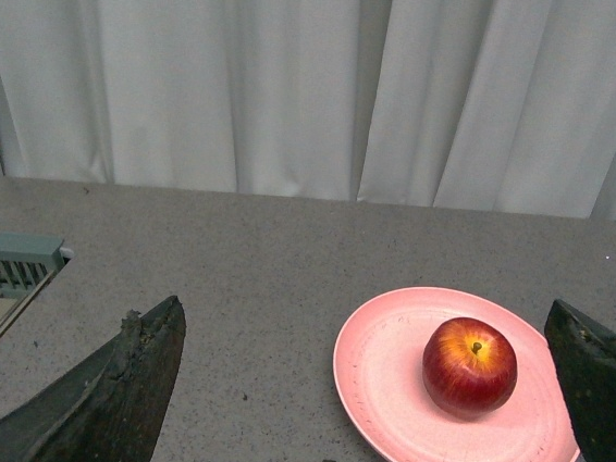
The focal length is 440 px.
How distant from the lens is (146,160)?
716mm

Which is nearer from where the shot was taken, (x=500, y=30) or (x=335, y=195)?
(x=500, y=30)

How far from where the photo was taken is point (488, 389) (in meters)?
0.348

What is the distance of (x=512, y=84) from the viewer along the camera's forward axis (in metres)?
0.600

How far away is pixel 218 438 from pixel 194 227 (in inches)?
13.34

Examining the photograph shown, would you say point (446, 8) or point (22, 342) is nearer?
point (22, 342)

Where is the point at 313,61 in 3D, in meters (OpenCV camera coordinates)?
(0.009, -0.237, 0.608)

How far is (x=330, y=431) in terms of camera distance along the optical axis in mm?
376

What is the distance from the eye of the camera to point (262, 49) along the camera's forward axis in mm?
610

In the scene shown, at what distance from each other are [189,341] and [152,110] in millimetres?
384

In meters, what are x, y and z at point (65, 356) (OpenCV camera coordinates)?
(-0.241, 0.125, 0.437)

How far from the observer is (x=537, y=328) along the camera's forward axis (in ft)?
1.623

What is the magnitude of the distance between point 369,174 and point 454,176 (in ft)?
0.446

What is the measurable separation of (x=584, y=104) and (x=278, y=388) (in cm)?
58.6

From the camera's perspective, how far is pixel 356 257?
59.3cm

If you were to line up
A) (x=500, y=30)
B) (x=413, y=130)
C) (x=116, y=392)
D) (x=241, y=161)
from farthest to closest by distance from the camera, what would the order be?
1. (x=241, y=161)
2. (x=413, y=130)
3. (x=500, y=30)
4. (x=116, y=392)

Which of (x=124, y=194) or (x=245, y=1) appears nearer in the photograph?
(x=245, y=1)

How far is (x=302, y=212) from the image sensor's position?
2.260ft

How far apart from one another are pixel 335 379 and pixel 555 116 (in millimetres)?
519

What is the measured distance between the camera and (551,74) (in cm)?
60.2

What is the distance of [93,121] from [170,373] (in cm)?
72.3

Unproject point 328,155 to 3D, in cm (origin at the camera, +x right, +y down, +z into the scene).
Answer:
(3.2, -11.8, 68.5)

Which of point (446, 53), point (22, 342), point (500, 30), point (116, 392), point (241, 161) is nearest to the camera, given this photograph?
point (116, 392)
